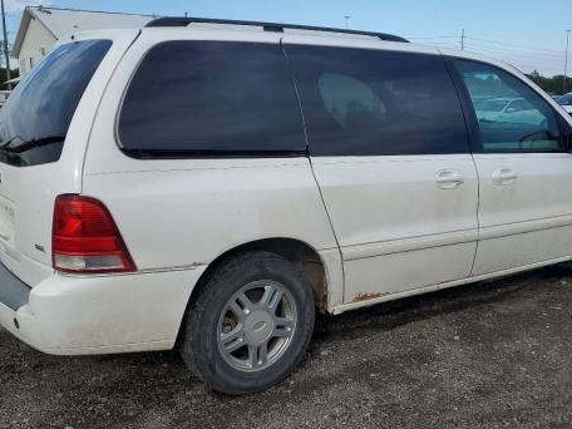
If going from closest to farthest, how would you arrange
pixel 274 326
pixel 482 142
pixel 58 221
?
pixel 58 221
pixel 274 326
pixel 482 142

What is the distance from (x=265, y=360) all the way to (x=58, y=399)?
3.51 ft

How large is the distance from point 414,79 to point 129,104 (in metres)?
1.79

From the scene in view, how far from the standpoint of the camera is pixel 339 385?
3513 mm

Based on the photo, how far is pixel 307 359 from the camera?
12.6 feet

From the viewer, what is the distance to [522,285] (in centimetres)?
522

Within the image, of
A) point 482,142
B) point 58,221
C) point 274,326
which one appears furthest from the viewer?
point 482,142

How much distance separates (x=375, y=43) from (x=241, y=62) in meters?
0.98

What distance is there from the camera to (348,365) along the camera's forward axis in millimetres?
3755

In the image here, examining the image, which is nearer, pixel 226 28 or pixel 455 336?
pixel 226 28

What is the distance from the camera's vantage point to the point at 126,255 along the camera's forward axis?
287 centimetres

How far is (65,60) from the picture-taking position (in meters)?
3.39

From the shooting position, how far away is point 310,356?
386 centimetres

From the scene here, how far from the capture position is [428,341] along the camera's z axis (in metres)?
4.08

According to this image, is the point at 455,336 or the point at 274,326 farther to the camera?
the point at 455,336

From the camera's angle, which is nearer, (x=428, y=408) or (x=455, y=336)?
(x=428, y=408)

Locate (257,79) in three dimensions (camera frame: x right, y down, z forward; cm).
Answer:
(-14, -69, 334)

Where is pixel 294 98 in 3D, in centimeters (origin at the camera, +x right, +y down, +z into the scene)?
(4, -61, 342)

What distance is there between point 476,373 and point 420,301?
115 centimetres

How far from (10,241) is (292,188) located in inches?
56.7

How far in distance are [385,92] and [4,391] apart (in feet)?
8.64

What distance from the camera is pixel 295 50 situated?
11.5ft

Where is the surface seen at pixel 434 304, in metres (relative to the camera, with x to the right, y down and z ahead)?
(1.08, 0.65, 4.73)
